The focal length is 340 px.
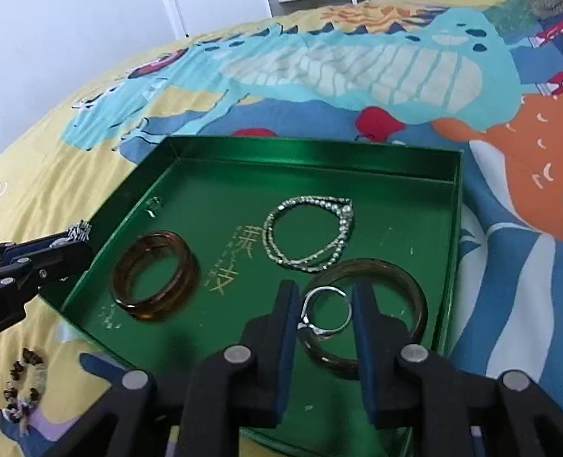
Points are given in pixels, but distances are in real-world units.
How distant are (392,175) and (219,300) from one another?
165 mm

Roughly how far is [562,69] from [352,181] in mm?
316

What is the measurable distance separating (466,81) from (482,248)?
0.841 feet

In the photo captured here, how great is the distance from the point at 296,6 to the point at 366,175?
1.501 metres

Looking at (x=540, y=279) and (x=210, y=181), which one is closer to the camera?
(x=540, y=279)

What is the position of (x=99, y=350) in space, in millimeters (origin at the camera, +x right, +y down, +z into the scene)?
(-141, 95, 220)

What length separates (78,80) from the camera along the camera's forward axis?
1633 mm

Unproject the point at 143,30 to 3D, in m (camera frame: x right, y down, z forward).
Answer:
(-1.025, -1.352, 1.953)

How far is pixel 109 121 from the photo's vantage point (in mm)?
546

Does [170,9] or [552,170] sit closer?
[552,170]

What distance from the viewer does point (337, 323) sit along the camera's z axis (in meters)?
0.193

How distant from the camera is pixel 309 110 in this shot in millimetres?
356

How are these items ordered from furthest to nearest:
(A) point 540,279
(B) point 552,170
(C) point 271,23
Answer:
(C) point 271,23 > (B) point 552,170 > (A) point 540,279

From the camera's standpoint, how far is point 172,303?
0.768 ft

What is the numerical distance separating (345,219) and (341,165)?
2.40 inches

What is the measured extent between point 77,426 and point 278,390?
0.047 metres

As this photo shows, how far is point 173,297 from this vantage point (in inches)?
9.21

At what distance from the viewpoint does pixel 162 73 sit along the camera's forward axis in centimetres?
68.4

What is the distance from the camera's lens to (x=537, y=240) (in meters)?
0.154

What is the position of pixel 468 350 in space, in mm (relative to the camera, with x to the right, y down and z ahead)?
(94, 66, 148)

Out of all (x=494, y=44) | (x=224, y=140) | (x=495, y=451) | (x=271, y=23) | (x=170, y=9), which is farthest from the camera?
(x=170, y=9)

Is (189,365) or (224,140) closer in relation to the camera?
(189,365)

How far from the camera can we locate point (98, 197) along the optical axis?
0.365 m
